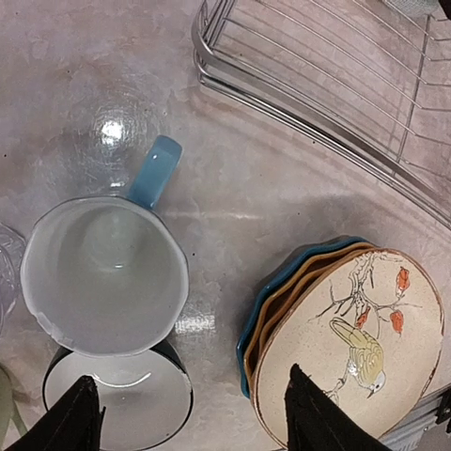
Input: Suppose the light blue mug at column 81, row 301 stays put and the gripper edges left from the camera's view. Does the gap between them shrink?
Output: yes
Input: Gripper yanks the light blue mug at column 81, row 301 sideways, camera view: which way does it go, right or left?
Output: right
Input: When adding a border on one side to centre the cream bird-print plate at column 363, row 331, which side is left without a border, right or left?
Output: left
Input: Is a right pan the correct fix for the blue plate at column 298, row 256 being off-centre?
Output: yes
